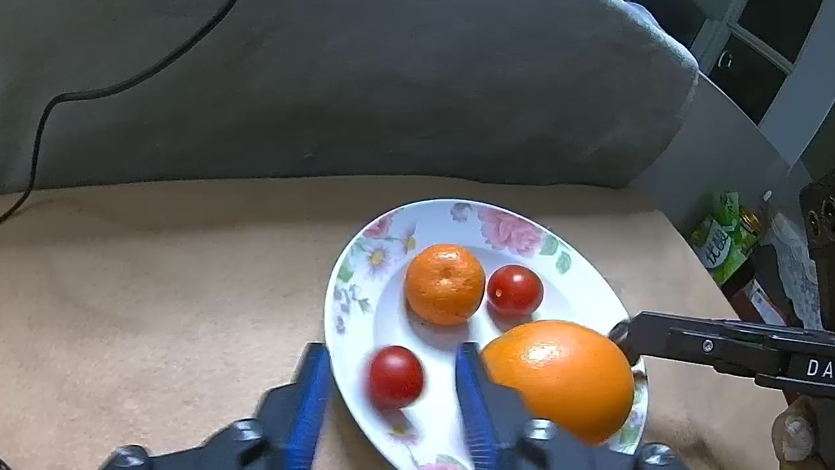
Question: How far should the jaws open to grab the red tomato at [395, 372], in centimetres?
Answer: ~2.1 cm.

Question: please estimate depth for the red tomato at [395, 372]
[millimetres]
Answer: ~145 mm.

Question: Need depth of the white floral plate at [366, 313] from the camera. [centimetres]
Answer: ~18.4 cm.

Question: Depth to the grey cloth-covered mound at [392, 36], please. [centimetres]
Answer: ~20.7 cm.

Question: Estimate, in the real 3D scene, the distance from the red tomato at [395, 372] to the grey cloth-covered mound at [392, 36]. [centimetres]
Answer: ~17.8 cm.

